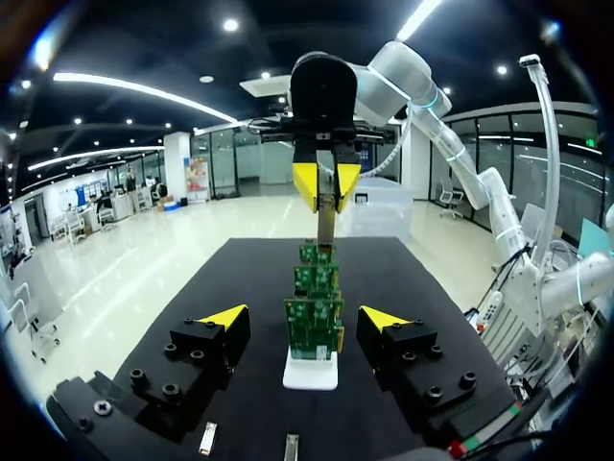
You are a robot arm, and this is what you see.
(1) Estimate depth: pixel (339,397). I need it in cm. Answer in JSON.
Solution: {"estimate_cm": 21.4}
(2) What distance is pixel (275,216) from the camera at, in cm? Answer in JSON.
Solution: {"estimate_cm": 403.4}
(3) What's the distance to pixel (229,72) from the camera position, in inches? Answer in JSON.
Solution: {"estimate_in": 90.7}
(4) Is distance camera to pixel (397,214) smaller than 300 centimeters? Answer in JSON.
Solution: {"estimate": true}
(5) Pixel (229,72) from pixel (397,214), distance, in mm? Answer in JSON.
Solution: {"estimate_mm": 3393}
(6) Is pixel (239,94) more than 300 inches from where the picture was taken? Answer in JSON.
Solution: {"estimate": false}
